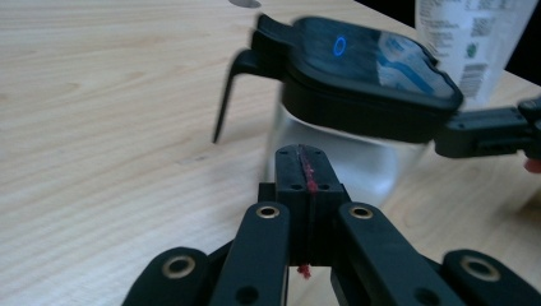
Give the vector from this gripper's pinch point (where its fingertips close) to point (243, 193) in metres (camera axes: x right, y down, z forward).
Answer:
(-0.026, 0.016, 0.052)

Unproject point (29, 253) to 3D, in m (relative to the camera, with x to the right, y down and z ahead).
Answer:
(-0.107, 0.044, 0.122)

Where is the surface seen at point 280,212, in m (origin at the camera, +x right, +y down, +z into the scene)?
(0.002, 0.015, 0.072)

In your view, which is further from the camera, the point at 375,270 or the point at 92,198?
the point at 92,198

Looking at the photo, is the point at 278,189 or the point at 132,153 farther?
the point at 132,153

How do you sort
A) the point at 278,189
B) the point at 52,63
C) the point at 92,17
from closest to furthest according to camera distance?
1. the point at 278,189
2. the point at 52,63
3. the point at 92,17

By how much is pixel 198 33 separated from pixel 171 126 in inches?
6.52

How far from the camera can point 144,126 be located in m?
0.192

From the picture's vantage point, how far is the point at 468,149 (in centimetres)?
15.6

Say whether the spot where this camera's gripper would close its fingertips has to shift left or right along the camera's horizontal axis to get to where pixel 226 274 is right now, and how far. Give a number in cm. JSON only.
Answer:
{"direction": "left", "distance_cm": 1.8}

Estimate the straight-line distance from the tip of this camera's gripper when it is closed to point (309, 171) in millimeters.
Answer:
24

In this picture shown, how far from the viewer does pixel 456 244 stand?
16.5 centimetres

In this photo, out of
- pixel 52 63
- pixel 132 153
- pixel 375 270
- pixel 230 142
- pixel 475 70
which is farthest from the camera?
pixel 475 70

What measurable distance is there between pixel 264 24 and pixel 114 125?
12.7cm

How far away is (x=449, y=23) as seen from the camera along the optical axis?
22.5cm

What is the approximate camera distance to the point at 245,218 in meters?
0.070

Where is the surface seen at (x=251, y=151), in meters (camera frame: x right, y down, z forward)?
(-0.013, -0.002, 0.193)

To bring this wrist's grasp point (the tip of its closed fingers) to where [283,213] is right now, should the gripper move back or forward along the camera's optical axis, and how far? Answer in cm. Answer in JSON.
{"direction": "back", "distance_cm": 4.2}

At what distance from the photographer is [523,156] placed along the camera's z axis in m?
0.247

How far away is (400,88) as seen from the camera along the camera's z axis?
10.7 cm

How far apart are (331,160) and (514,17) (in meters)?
0.240

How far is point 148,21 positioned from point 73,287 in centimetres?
29.4

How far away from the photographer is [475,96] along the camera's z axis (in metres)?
0.261

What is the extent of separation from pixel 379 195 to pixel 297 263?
0.069 m

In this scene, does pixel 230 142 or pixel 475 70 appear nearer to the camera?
pixel 230 142

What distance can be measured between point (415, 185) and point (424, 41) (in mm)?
143

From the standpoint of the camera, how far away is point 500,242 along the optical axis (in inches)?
6.73
